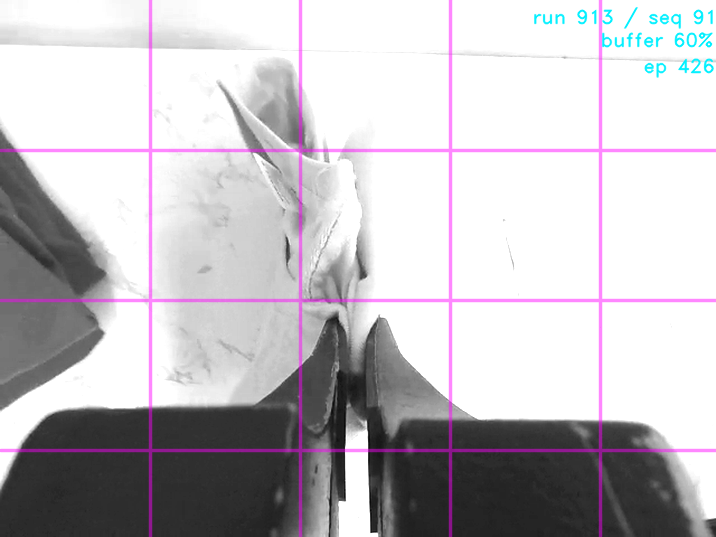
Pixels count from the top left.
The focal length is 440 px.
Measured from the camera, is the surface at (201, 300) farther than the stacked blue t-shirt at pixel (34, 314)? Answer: Yep.
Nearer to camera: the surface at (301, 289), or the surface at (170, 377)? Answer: The surface at (301, 289).
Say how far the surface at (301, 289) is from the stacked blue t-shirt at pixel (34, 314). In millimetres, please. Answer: About 162 millimetres.
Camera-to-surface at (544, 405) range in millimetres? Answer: About 455 millimetres.
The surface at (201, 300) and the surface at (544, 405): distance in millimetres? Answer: About 355 millimetres.
